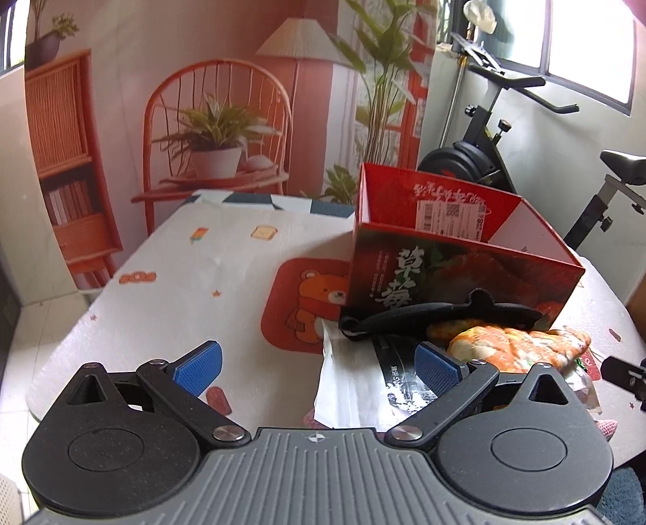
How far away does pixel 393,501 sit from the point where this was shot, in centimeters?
4.1 cm
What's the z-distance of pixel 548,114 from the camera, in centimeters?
87.8 cm
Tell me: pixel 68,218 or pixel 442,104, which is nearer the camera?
Pixel 68,218
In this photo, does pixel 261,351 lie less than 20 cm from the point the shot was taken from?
No
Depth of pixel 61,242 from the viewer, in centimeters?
64.9 cm
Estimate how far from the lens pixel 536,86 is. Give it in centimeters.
57.9 cm
